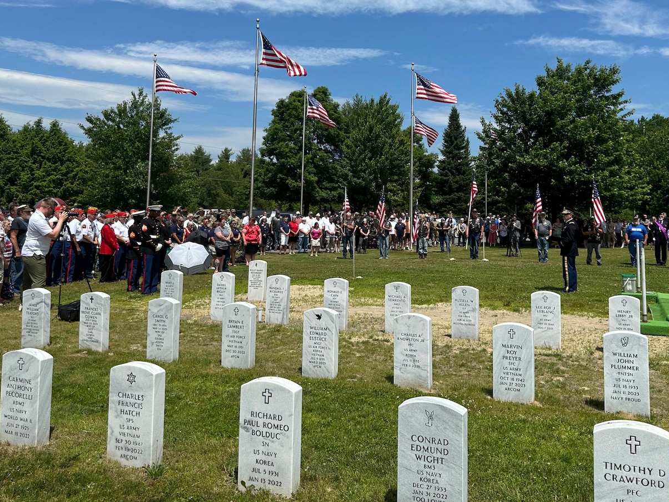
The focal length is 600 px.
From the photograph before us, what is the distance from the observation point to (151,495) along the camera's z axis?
4.71m

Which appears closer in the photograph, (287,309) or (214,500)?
(214,500)

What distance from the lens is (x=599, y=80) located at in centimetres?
4168

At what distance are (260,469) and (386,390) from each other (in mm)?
2792

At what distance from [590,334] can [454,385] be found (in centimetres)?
423

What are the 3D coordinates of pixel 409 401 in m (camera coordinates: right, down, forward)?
(0.53, 1.07, 4.25)

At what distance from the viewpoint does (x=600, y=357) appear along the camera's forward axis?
8730 mm

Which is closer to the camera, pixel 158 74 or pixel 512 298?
pixel 512 298

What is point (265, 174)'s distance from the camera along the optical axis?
58.4 metres

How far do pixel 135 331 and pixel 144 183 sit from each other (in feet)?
113

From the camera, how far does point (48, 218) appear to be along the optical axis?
48.0 feet

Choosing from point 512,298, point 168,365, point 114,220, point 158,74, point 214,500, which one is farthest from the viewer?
point 158,74

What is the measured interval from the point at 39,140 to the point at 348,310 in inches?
2238

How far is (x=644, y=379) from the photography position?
624cm

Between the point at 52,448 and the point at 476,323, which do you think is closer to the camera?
the point at 52,448

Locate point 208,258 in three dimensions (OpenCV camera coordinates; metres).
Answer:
(-3.81, 0.23, 18.68)

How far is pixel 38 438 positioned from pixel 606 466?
478cm

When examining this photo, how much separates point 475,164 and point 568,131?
7008 mm

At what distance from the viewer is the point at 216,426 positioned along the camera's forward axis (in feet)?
19.9

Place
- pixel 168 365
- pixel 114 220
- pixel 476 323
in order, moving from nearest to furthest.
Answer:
pixel 168 365, pixel 476 323, pixel 114 220

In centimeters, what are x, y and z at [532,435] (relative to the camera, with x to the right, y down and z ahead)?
(189, 176, 566)

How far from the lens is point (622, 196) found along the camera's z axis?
39359 mm

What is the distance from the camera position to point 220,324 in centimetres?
1172
